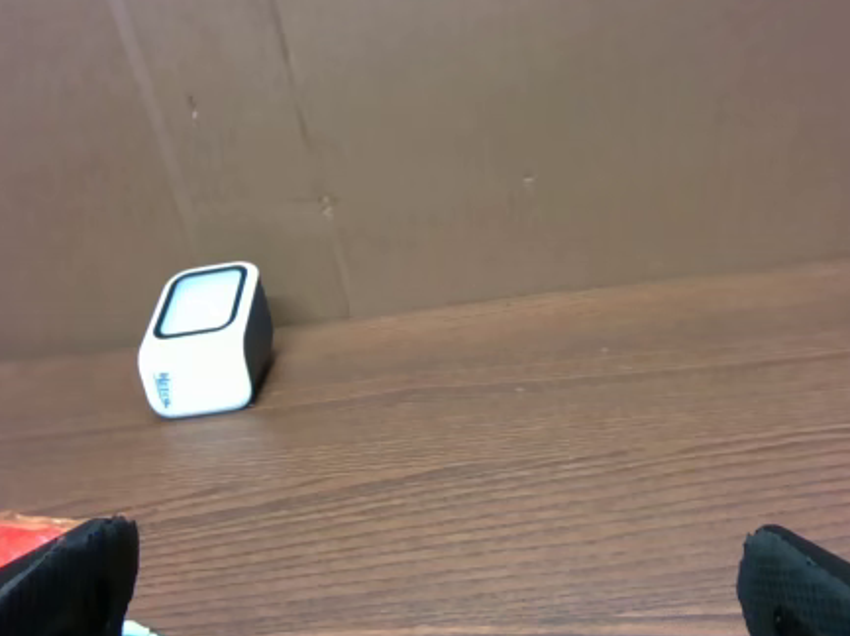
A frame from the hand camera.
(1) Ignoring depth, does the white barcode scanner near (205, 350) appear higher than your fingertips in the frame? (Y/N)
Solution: Y
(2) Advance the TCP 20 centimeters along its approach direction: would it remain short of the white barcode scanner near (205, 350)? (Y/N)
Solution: Y
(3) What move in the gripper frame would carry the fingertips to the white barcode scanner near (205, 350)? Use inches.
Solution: 7.4 to the left, 6.3 down and 14.8 forward
